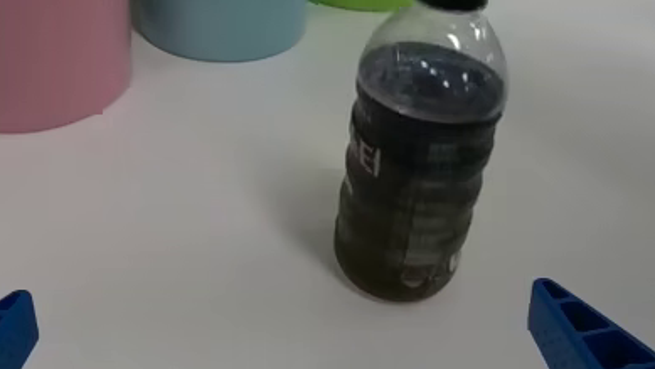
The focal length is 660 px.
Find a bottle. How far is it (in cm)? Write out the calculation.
Pixel: (430, 98)
Edges: (354, 108), (494, 128)
Apparent span = √((494 - 354)² + (128 - 108)²) = 141 px
True span ≈ 6.3 cm
Depth = focal length · true span / apparent span = 660 · 6.3 / 141 = 29.5 cm
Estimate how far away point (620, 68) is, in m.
0.57
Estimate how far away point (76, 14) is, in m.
0.42
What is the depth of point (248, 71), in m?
0.54
